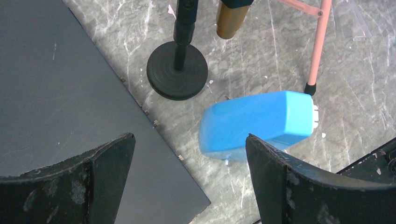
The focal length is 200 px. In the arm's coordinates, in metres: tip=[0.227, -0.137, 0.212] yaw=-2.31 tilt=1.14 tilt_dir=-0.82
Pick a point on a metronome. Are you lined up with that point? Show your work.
Metronome: pixel (259, 121)
Where the gripper would land if it went straight down: (174, 151)
Offset right in the image ≈ 0.074 m
Offset up in the image ≈ 0.021 m
Image right, in the arm's axes = (cos(yaw), sin(yaw)) = (cos(-2.31), sin(-2.31)) = (-0.674, -0.739)
Image up, in the arm's axes = (-sin(yaw), cos(yaw)) = (0.739, -0.674)
Move = offset right * image right + offset up * image up = 0.074 * (-0.674, -0.739) + 0.021 * (0.739, -0.674) = (-0.034, -0.069) m
Goal = tip + move = (0.227, -0.137) + (-0.034, -0.069) = (0.193, -0.206) m
Distance to move = sqrt((-0.034)^2 + (-0.069)^2) = 0.077 m
Lined up (within 0.02 m)? 0.077 >= 0.02, so no
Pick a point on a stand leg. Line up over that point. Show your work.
Stand leg: pixel (319, 42)
Where the gripper would land if it went straight down: (174, 151)
Offset right in the image ≈ 0.224 m
Offset up in the image ≈ 0.173 m
Image right, in the arm's axes = (cos(yaw), sin(yaw)) = (cos(-2.31), sin(-2.31)) = (-0.674, -0.739)
Image up, in the arm's axes = (-sin(yaw), cos(yaw)) = (0.739, -0.674)
Move = offset right * image right + offset up * image up = 0.224 * (-0.674, -0.739) + 0.173 * (0.739, -0.674) = (-0.023, -0.282) m
Goal = tip + move = (0.227, -0.137) + (-0.023, -0.282) = (0.204, -0.419) m
Distance to move = sqrt((-0.023)^2 + (-0.282)^2) = 0.283 m
Lined up before moving (within 0.02 m)? 0.283 >= 0.02, so no
